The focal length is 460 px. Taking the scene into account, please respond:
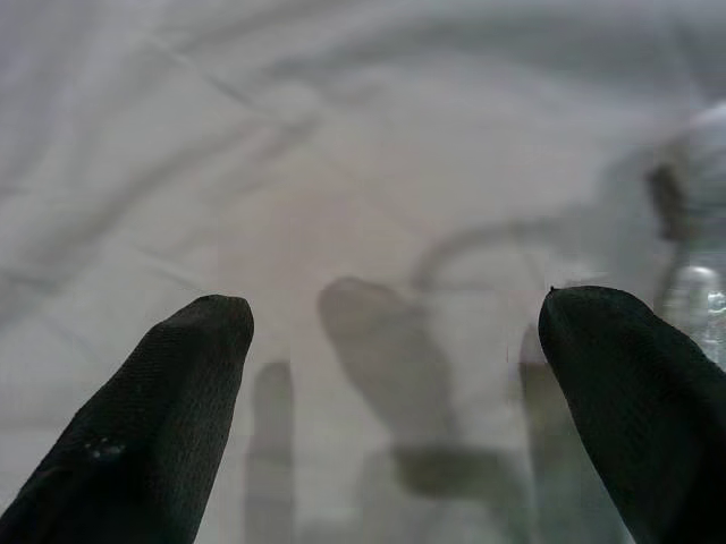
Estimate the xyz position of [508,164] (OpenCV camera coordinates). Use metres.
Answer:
(0.038, -0.029, 0.123)

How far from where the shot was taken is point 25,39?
19.3cm

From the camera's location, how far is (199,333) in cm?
7.9

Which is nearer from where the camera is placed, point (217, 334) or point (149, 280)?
point (217, 334)

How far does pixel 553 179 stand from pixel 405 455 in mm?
82

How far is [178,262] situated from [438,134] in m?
0.095

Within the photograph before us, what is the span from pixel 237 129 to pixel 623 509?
14.5cm

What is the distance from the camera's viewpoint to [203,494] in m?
0.075

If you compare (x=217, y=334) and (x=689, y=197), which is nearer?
(x=217, y=334)

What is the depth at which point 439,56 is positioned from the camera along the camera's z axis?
0.437 ft

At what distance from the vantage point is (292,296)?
0.459 feet

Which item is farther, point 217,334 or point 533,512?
point 533,512

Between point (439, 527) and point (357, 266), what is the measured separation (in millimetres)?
72

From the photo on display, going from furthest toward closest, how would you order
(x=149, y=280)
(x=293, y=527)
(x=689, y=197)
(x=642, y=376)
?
(x=149, y=280)
(x=293, y=527)
(x=689, y=197)
(x=642, y=376)

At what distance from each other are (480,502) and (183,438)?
80mm

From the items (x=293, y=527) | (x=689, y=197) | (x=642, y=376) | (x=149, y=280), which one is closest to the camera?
(x=642, y=376)

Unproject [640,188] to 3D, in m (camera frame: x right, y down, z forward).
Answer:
(0.066, -0.020, 0.110)

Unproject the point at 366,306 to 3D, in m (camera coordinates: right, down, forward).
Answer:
(0.000, 0.010, 0.132)

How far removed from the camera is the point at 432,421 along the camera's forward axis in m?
0.120

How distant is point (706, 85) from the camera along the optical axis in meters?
0.108

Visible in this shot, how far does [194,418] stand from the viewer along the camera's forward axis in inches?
2.70

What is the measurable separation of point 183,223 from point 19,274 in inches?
3.13

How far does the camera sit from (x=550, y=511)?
10.7 centimetres
